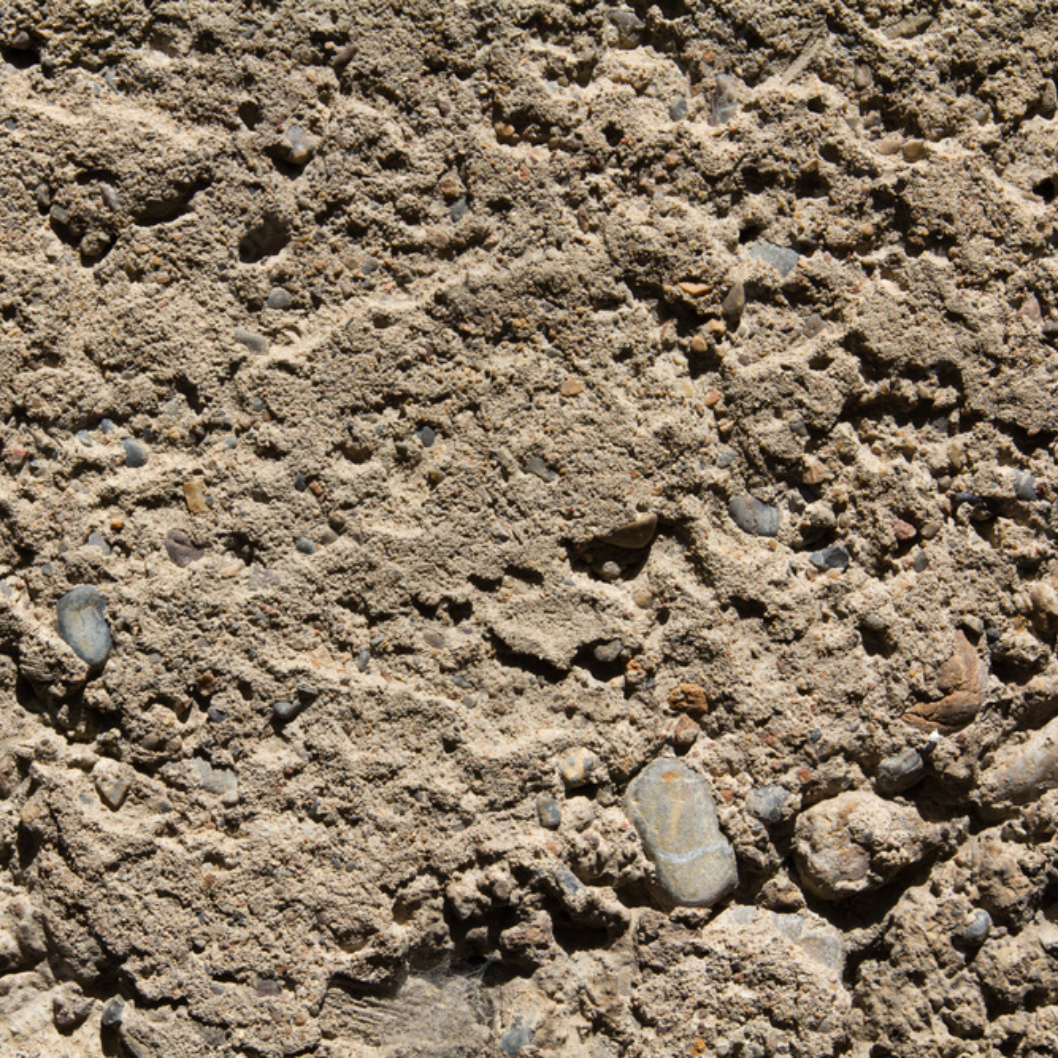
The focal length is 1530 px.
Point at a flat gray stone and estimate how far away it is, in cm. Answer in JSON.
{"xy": [681, 833], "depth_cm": 39.1}
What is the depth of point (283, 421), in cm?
38.9
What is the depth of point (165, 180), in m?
0.387
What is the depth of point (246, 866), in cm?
38.3
